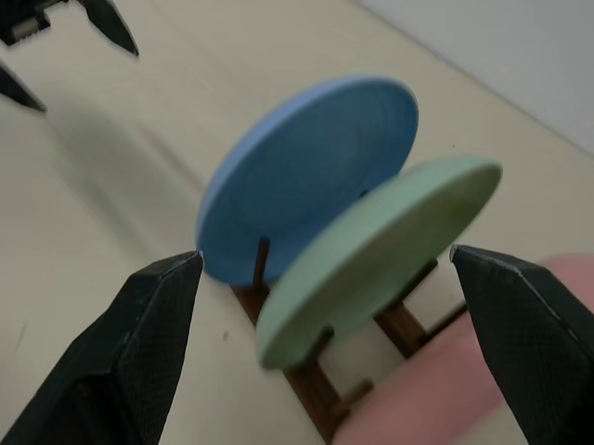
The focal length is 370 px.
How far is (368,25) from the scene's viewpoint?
23.14 inches

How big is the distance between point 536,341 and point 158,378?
0.071m

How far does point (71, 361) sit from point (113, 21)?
0.922 feet

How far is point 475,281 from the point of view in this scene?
9.3cm

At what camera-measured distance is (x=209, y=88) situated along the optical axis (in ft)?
1.442

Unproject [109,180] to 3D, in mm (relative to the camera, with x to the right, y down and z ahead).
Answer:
(-175, -44, 349)

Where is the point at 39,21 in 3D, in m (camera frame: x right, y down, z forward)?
(-0.174, -0.140, 0.249)

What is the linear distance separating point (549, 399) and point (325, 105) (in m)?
0.153

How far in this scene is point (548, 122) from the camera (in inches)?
18.59

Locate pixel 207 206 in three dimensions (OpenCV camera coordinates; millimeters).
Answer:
(-44, -10, 190)

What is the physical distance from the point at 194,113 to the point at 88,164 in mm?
124

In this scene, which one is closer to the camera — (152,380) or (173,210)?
(152,380)

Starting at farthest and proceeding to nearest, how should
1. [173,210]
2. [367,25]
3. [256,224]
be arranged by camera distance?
[367,25] → [173,210] → [256,224]

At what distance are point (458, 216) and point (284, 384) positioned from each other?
0.549ft

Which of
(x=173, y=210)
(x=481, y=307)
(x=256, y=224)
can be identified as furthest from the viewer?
(x=173, y=210)

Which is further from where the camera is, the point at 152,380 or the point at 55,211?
the point at 55,211

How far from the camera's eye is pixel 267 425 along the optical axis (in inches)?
9.93

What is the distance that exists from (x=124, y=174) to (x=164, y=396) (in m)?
0.323

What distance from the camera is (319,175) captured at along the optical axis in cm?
24.5

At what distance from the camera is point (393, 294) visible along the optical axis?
0.239m

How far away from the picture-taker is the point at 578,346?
61 mm

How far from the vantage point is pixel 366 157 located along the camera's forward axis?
260 millimetres

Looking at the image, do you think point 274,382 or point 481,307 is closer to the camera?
point 481,307
